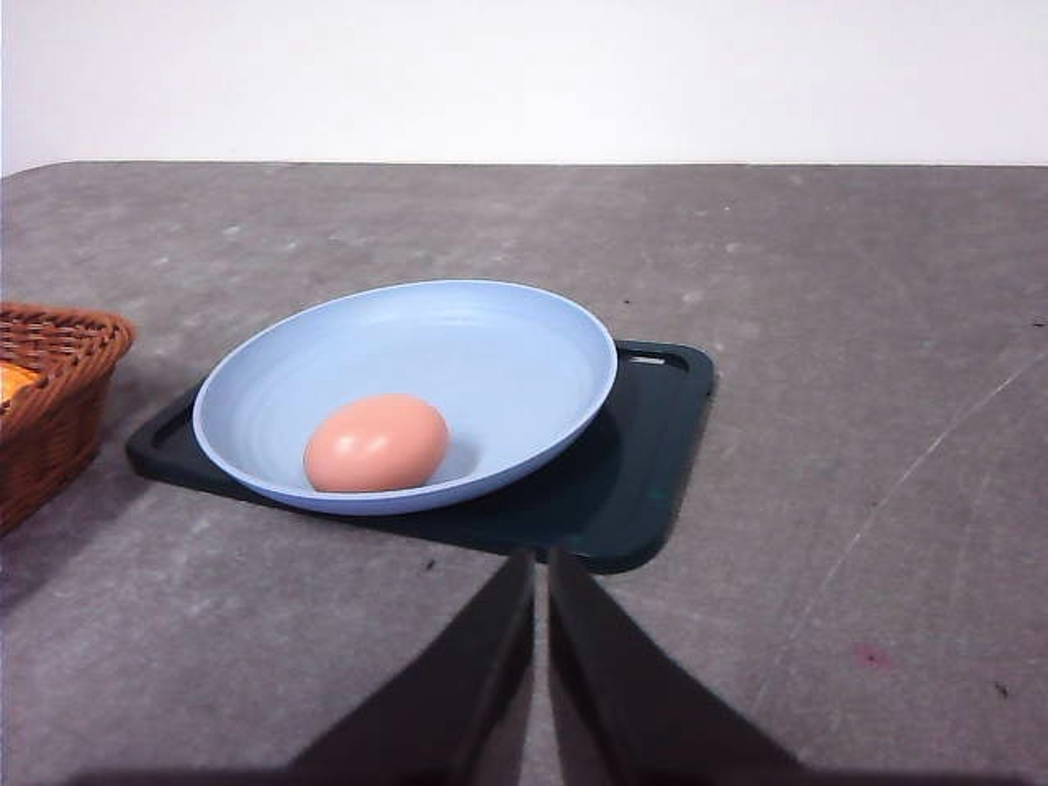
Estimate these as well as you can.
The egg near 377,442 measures 5.5 centimetres across.
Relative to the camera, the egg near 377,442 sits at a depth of 28.9 centimetres.
